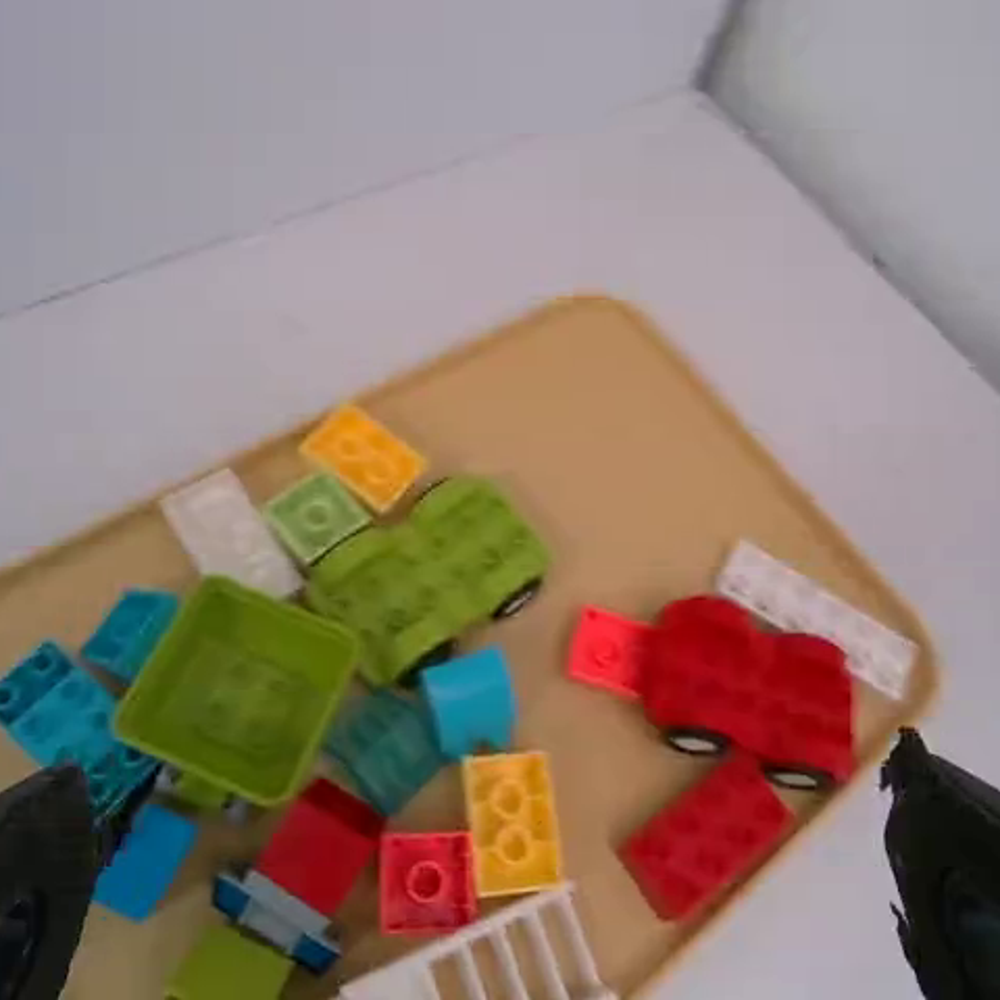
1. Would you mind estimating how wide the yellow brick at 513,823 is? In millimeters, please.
Close to 33 mm.
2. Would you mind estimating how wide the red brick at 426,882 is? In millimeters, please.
Close to 33 mm.
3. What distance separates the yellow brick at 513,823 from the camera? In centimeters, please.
Its depth is about 29.7 cm.
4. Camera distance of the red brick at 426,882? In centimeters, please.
28.2 cm from the camera.
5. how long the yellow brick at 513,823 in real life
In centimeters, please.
4.8 cm, roughly.
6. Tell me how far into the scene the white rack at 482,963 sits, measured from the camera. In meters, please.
The camera is 0.278 m from the white rack at 482,963.
